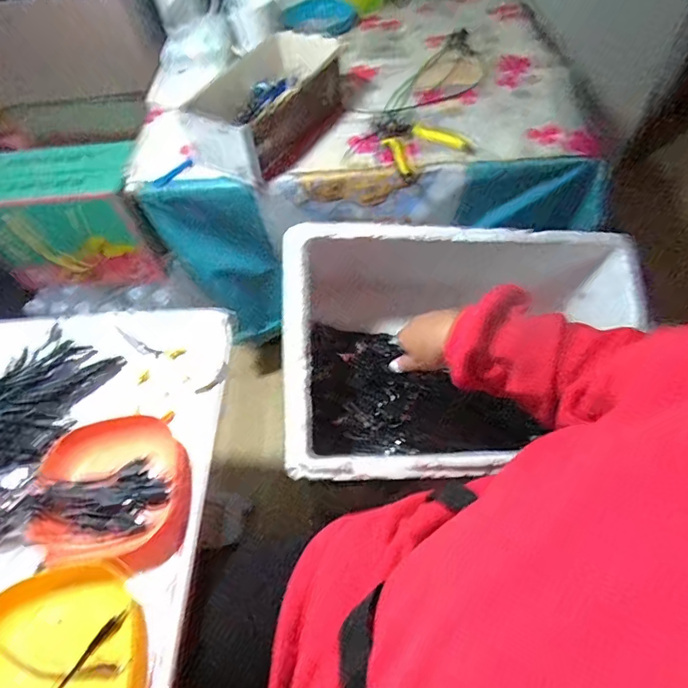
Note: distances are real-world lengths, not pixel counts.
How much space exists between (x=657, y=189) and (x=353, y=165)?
45.0 centimetres

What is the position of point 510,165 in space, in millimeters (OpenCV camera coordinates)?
(249, -266, 688)

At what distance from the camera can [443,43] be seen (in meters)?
0.831

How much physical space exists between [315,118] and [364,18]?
0.370 metres

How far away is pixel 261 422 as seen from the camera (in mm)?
1070

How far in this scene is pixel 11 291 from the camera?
981 mm

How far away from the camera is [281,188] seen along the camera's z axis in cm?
70.3

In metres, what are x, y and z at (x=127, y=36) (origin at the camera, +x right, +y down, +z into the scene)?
(-0.368, -0.522, 0.783)

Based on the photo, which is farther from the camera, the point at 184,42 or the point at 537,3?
the point at 537,3

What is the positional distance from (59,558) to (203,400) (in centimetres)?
19.3

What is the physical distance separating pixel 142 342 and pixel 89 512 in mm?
205

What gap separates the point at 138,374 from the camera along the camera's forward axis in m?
0.544

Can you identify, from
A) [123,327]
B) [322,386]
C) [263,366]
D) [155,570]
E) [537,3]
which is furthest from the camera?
[263,366]

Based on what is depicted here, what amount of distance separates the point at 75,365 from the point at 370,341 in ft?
1.355

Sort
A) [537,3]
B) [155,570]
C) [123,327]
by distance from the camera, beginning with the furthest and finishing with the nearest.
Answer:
1. [537,3]
2. [123,327]
3. [155,570]

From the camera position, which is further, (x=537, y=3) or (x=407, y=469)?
(x=537, y=3)

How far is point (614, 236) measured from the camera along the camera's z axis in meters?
0.693

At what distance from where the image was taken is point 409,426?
66.4cm

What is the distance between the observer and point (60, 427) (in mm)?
498

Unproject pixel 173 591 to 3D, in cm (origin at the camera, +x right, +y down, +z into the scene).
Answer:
(-15.5, 22.5, 41.9)

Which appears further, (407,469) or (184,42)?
(184,42)

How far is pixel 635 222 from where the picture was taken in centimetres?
73.2

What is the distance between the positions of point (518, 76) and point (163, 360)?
2.418 ft
